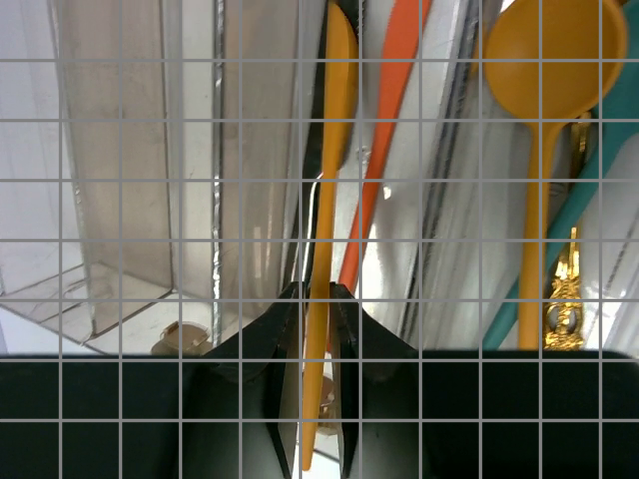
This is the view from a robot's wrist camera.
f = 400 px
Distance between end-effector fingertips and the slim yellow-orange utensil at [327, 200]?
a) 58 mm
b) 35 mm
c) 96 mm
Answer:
b
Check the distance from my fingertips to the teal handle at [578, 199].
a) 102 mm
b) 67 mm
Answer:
a
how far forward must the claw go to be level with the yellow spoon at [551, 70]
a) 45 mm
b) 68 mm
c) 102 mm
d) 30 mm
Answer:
a
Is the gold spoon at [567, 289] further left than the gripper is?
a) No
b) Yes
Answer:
a
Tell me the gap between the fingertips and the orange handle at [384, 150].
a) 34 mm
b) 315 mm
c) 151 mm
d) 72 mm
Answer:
d
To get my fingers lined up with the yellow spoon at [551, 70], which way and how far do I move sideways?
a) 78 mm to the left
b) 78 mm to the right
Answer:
b
